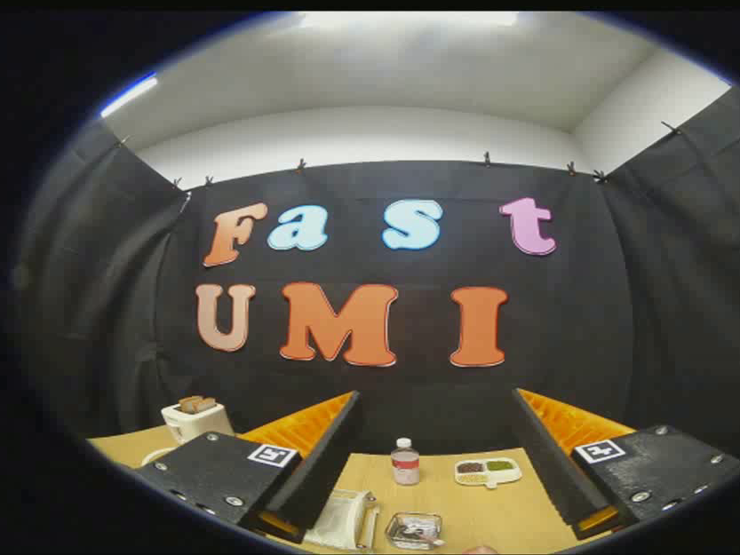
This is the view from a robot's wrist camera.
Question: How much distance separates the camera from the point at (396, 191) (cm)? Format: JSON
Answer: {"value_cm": 100.2}

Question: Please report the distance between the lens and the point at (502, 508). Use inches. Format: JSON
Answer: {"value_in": 15.1}

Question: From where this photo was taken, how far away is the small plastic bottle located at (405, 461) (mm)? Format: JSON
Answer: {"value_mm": 544}

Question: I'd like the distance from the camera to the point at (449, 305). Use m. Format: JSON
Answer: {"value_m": 0.854}

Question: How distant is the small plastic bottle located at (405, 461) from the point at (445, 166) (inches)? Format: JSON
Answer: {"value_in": 43.1}

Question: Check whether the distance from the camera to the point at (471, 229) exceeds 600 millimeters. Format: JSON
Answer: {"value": true}

